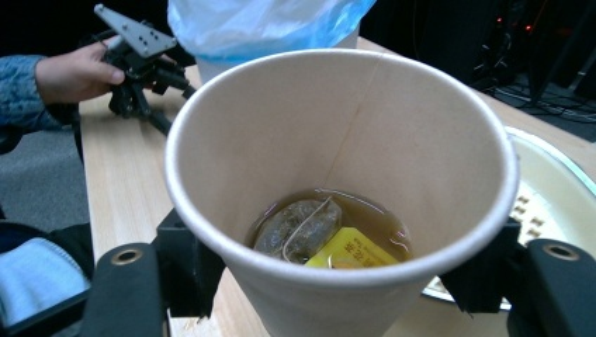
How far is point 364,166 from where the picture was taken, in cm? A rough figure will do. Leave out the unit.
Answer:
13
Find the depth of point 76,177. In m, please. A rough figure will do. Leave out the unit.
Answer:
1.32
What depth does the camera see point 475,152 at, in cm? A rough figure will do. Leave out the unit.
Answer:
7
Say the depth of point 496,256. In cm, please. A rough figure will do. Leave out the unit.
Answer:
7
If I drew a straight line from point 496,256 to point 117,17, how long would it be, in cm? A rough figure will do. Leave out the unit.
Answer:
45
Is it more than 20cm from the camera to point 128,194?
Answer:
yes
